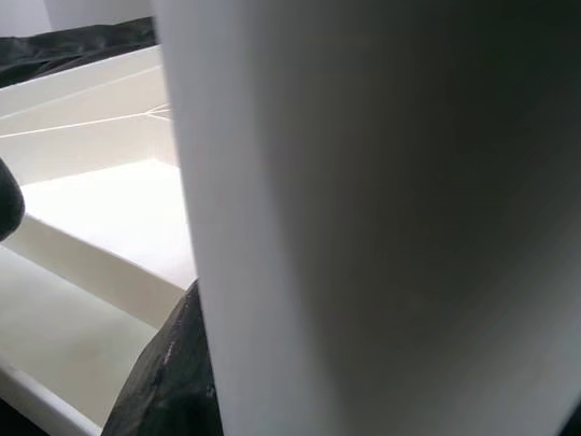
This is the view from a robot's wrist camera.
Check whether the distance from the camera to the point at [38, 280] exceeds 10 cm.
yes
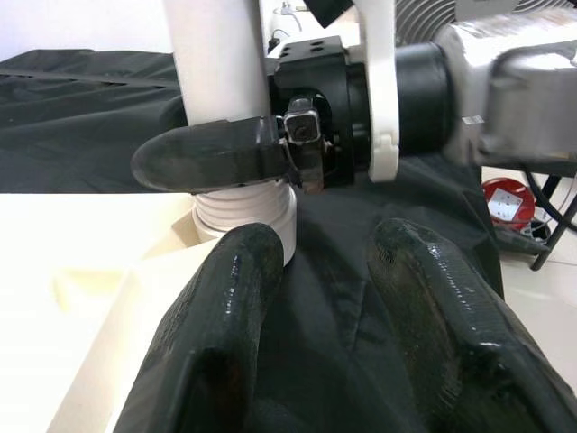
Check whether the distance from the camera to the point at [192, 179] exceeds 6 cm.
yes
